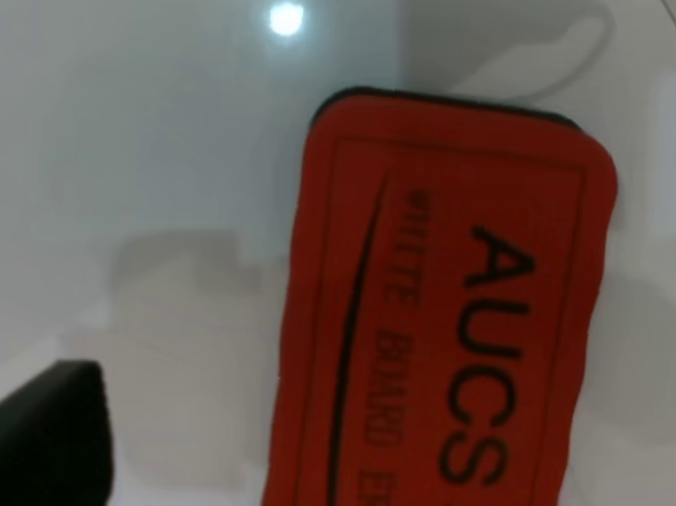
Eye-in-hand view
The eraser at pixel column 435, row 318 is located 1.5 in from the end effector's fingertips.
